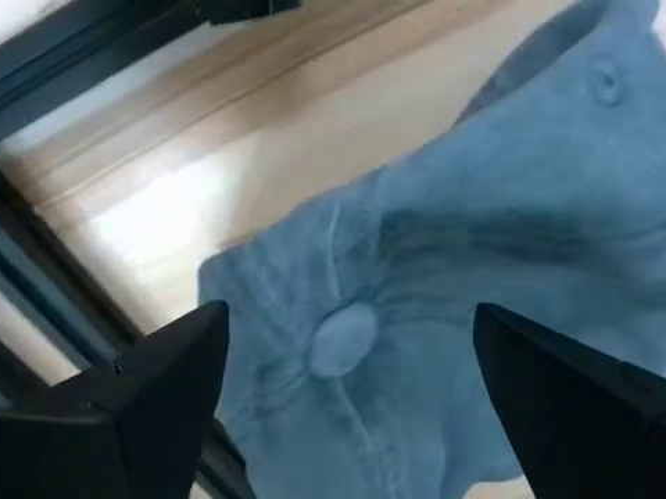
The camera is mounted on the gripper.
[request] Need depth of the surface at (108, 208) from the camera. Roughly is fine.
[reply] The surface at (108, 208) sits about 0.17 metres away.
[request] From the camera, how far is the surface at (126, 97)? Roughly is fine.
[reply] It's roughly 0.15 metres from the lens.
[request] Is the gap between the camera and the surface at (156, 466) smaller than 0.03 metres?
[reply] No
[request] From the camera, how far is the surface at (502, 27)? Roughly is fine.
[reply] Roughly 0.15 metres.
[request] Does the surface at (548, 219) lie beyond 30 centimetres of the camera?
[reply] No
